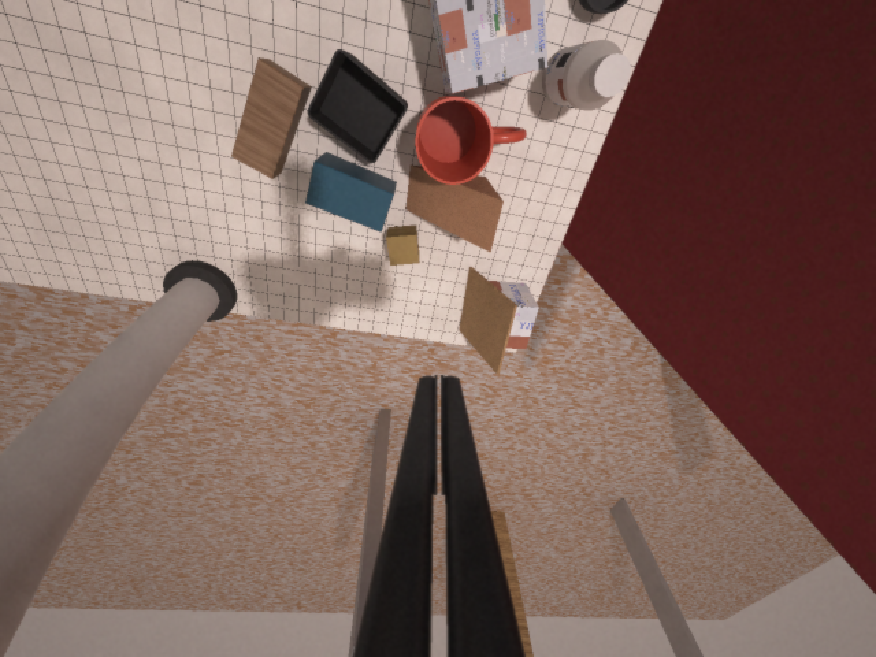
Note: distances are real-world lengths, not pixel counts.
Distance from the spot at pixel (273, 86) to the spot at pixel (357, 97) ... 8.6 cm
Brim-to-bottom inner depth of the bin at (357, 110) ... 4.9 cm
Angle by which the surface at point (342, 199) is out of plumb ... 90°
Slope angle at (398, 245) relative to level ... 0°
